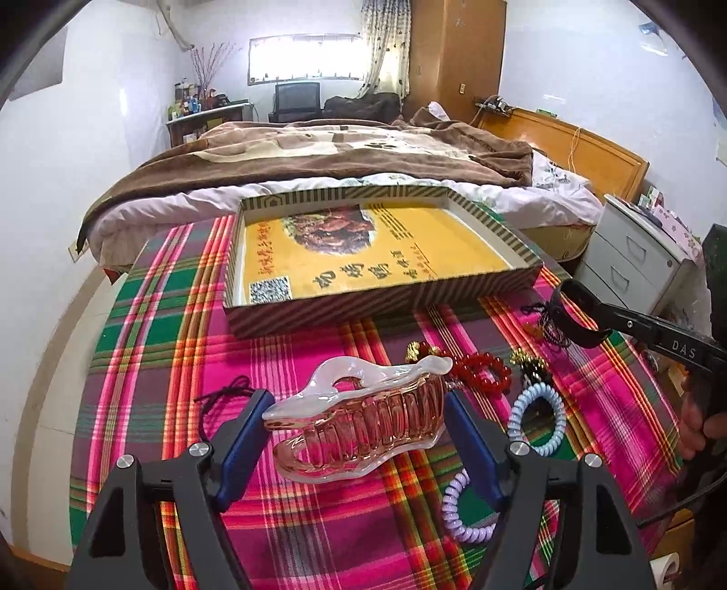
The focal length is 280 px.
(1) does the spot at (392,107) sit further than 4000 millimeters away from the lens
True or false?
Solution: false
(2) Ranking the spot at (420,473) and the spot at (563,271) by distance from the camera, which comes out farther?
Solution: the spot at (563,271)
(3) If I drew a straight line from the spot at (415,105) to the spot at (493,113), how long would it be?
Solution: about 754 millimeters
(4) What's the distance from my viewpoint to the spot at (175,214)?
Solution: about 534 millimeters
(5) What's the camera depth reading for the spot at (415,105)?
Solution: about 1955 millimeters
